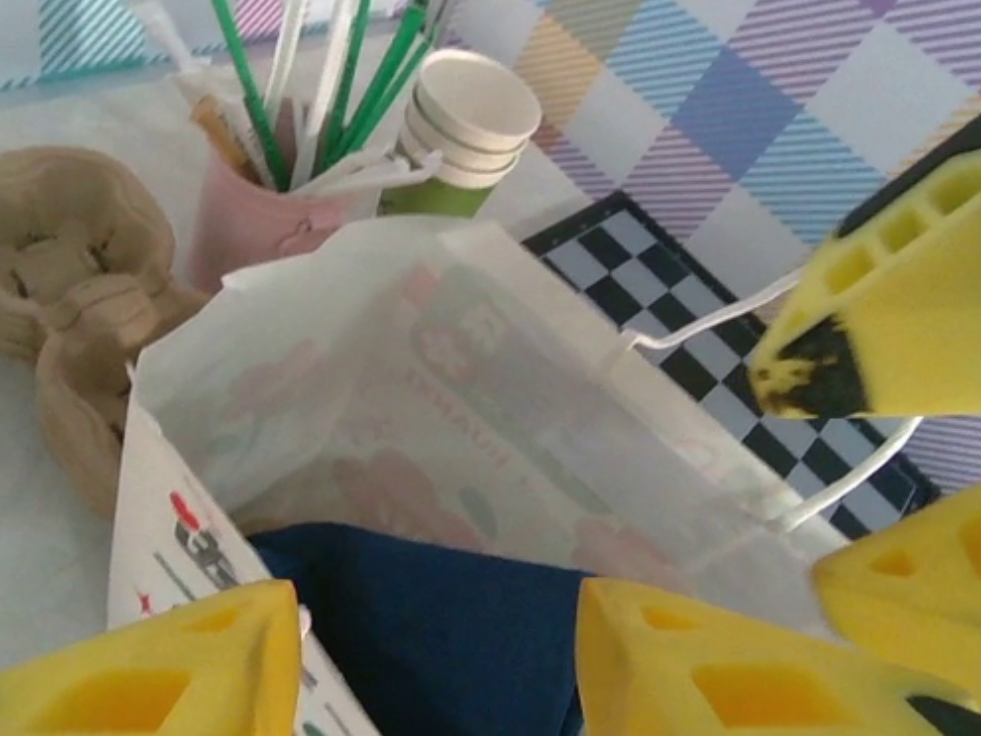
Camera-to-blue napkin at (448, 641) range? Use a full sentence. From the viewpoint of this photo, the blue napkin is 23.5 cm away.
how much do i slide the jaws over and up or down so they're lined up on the blue napkin
Use a full sentence. To line the gripper up with the blue napkin, it should move 0.5 cm to the right and 11.6 cm down.
